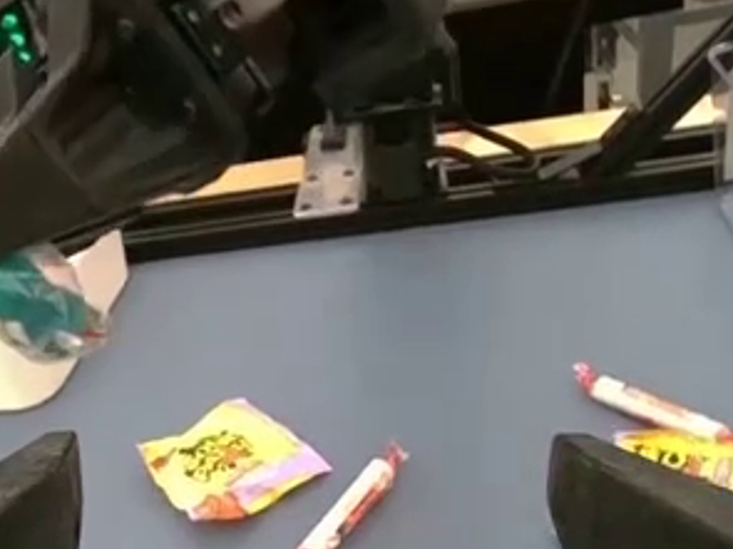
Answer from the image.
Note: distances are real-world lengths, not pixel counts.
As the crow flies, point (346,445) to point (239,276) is 0.211 meters.
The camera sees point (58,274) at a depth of 0.191 meters.
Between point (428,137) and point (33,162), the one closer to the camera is point (33,162).
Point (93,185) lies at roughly 0.191 meters from the camera.
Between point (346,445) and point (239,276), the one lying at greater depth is point (239,276).
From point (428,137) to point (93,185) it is 0.445 meters.
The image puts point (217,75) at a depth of 0.205 meters.
